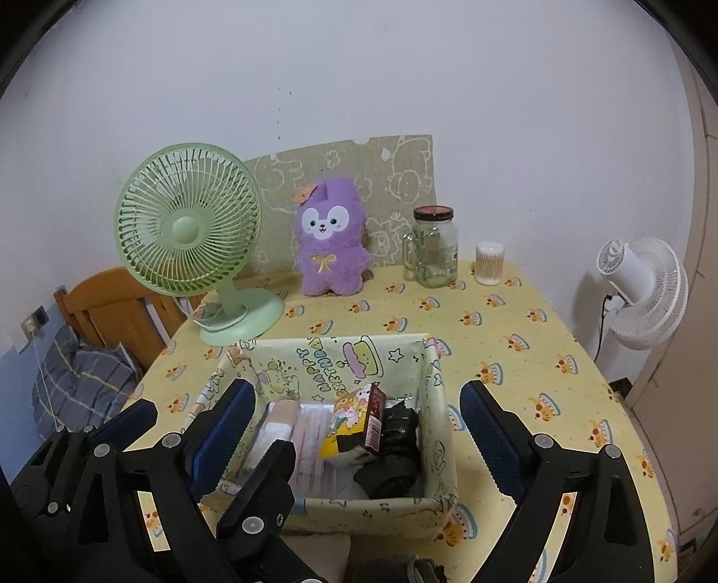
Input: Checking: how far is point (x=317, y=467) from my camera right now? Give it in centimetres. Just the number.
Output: 22.6
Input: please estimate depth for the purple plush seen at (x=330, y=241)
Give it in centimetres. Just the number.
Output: 48.0
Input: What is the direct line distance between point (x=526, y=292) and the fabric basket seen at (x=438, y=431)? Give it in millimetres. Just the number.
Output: 402
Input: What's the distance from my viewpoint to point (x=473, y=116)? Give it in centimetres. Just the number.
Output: 42.2
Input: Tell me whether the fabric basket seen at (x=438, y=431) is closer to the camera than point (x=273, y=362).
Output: yes
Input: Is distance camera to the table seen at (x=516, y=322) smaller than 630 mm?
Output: yes
